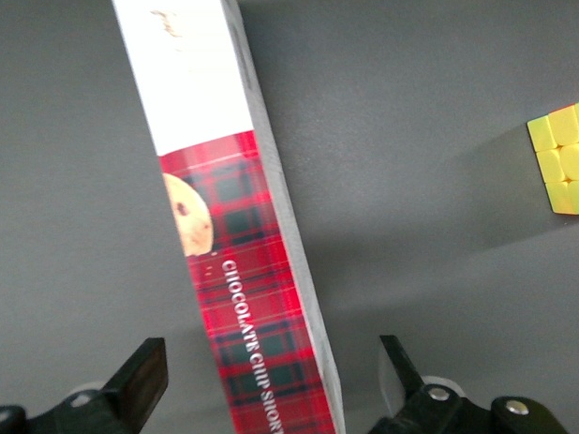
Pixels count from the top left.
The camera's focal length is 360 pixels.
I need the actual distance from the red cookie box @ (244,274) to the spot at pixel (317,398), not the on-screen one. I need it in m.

Roughly 0.057 m.

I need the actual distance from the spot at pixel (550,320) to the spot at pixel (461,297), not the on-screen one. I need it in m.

Roughly 0.054 m.

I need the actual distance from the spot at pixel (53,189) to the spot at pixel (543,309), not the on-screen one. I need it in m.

Roughly 0.310 m.

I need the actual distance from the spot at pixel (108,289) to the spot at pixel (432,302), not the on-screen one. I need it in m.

Roughly 0.202 m.

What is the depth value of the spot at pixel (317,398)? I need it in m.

Roughly 0.142 m.

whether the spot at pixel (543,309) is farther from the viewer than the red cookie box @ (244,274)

Yes.

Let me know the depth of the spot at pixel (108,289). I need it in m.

Roughly 0.231 m.

